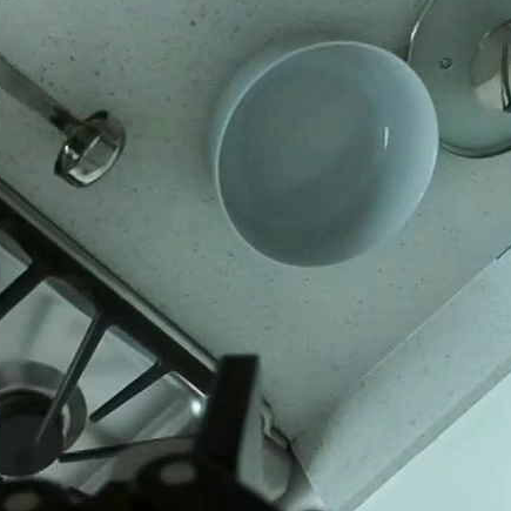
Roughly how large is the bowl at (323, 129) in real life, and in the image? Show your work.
Real size ≈ 17.0 cm
Edge pixels: (324, 41), (324, 264)
Size in the image = 264 - 41 = 223 px
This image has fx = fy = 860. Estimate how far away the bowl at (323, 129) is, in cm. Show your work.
Depth = focal length · real size / size in the image = 860 · 17.0 / 223 = 65.6 cm
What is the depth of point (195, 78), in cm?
63.0
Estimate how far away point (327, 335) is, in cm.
79.3
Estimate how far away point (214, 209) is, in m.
0.688
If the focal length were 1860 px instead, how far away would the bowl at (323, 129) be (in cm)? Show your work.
Depth = focal length · real size / size in the image = 1860 · 17.0 / 223 = 141.8 cm
